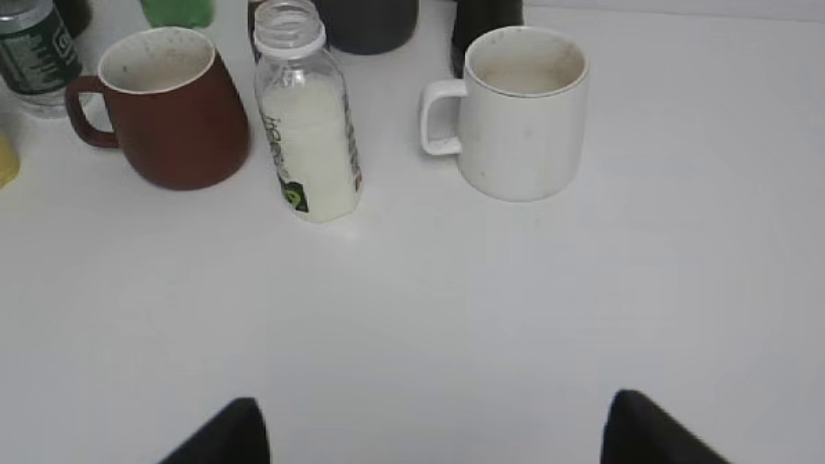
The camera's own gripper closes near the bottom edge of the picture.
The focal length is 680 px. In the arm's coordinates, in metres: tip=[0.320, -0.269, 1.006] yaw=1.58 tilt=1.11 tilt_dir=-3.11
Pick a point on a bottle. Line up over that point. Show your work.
Bottle: pixel (299, 82)
Going straight down, the gripper lands: below the image
Offset right in the image ≈ -0.079 m
Offset up in the image ≈ 0.289 m
Image right, in the arm's axes = (cos(yaw), sin(yaw)) = (cos(1.58), sin(1.58)) = (-0.009, 1.000)
Image up, in the arm's axes = (-sin(yaw), cos(yaw)) = (-1.000, -0.009)
Move = offset right · image right + offset up · image up = -0.079 · (-0.009, 1.000) + 0.289 · (-1.000, -0.009) = (-0.288, -0.082) m
Target = tip + move = (0.320, -0.269) + (-0.288, -0.082) = (0.032, -0.351) m
Length of the move = √((-0.288)² + (-0.082)²) = 0.299 m
Lined up before the move (within 0.02 m)? 0.299 ≥ 0.02, so no
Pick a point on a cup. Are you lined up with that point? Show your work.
Cup: pixel (518, 144)
Going straight down, the gripper lands: below the image
Offset right in the image ≈ 0.049 m
Offset up in the image ≈ 0.303 m
Image right, in the arm's axes = (cos(yaw), sin(yaw)) = (cos(1.58), sin(1.58)) = (-0.009, 1.000)
Image up, in the arm's axes = (-sin(yaw), cos(yaw)) = (-1.000, -0.009)
Move = offset right · image right + offset up · image up = 0.049 · (-0.009, 1.000) + 0.303 · (-1.000, -0.009) = (-0.303, 0.046) m
Target = tip + move = (0.320, -0.269) + (-0.303, 0.046) = (0.017, -0.223) m
Length of the move = √((-0.303)² + 0.046²) = 0.306 m
Lined up (within 0.02 m)? 0.306 ≥ 0.02, so no
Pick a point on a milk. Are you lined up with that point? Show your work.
Milk: pixel (309, 128)
Going straight down, the gripper lands: below the image
Offset right in the image ≈ -0.078 m
Offset up in the image ≈ 0.282 m
Image right, in the arm's axes = (cos(yaw), sin(yaw)) = (cos(1.58), sin(1.58)) = (-0.009, 1.000)
Image up, in the arm's axes = (-sin(yaw), cos(yaw)) = (-1.000, -0.009)
Move = offset right · image right + offset up · image up = -0.078 · (-0.009, 1.000) + 0.282 · (-1.000, -0.009) = (-0.281, -0.081) m
Target = tip + move = (0.320, -0.269) + (-0.281, -0.081) = (0.039, -0.350) m
Length of the move = √((-0.281)² + (-0.081)²) = 0.292 m
Lined up (within 0.02 m)? 0.292 ≥ 0.02, so no
